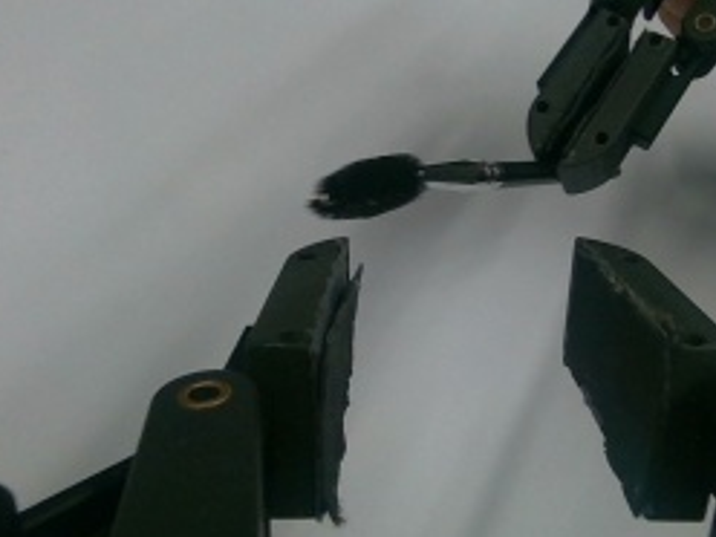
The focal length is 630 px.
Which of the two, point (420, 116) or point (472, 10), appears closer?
point (420, 116)

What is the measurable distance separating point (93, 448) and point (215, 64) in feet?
0.608

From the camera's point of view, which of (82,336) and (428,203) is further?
(428,203)

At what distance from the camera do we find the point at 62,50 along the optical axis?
28.2 cm

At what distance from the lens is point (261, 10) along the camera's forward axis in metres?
0.332

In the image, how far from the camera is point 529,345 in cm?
23.6

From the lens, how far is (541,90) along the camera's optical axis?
0.513ft

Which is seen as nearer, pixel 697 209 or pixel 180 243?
pixel 180 243

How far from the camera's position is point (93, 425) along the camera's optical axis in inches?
7.39

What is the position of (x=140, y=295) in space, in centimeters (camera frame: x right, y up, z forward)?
(-7.2, -0.9, 21.6)

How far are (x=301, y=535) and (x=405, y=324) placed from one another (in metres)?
0.081

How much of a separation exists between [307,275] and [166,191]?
0.554ft

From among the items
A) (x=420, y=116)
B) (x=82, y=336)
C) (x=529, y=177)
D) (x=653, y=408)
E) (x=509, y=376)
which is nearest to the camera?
(x=653, y=408)

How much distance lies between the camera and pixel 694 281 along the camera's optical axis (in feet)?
0.904

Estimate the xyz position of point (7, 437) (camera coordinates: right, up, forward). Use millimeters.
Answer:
(-96, -46, 181)

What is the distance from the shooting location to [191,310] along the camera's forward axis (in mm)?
216

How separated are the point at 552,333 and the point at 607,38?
0.408 feet

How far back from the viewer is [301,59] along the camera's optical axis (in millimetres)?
313

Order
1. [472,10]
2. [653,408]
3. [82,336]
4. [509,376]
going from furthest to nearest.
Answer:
[472,10]
[509,376]
[82,336]
[653,408]

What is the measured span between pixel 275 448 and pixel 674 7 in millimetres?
192

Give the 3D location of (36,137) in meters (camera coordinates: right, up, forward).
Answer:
(-0.123, 0.051, 0.249)

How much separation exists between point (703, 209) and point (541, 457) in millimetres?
180

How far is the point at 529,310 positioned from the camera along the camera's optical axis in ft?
0.807
